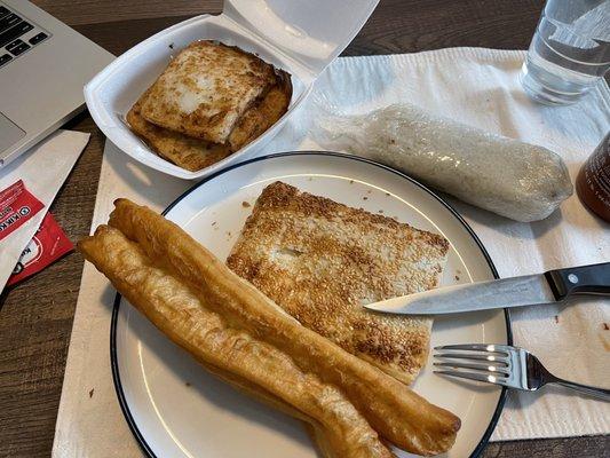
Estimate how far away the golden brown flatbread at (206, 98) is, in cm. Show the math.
Opposite edges: (239, 48), (172, 131)
Actual span: about 7.8 cm
Apparent span = sqrt((239 - 172)^2 + (131 - 48)^2) = 107 px
Focal length: about 460 px
Distance from the camera = focal length * actual span / apparent span = 460 * 7.8 / 107 = 33.5 cm
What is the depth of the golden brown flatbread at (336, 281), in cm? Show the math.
Opposite edges: (238, 234), (431, 331)
Actual span: about 13.3 cm
Apparent span = sqrt((431 - 238)^2 + (331 - 234)^2) = 216 px
Distance from the camera = focal length * actual span / apparent span = 460 * 13.3 / 216 = 28.3 cm
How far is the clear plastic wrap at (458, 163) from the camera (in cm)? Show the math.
Opposite edges: (319, 114), (569, 197)
Actual span: about 18.7 cm
Apparent span = sqrt((569 - 319)^2 + (197 - 114)^2) = 263 px
Distance from the camera = focal length * actual span / apparent span = 460 * 18.7 / 263 = 32.7 cm
